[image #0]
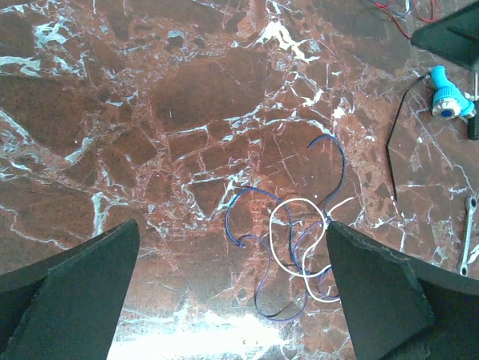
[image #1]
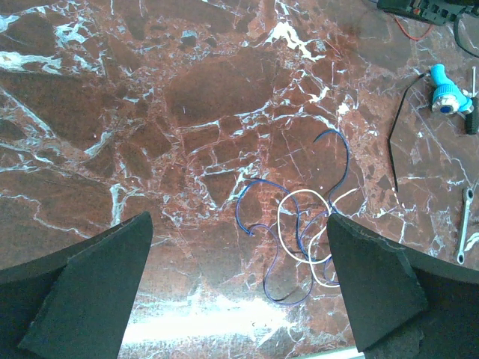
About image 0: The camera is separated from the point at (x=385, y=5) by 499 mm.
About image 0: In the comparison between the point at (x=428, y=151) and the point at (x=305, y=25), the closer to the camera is the point at (x=305, y=25).
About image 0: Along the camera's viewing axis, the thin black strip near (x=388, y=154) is 456 mm out.
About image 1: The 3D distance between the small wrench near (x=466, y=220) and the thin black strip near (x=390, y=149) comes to 212 mm.
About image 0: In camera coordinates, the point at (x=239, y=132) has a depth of 352 mm.
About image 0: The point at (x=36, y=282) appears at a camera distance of 73 mm.
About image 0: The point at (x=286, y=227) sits 365 mm from the camera.
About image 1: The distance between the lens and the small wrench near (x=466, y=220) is 506 mm.
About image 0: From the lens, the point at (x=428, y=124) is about 512 mm away.
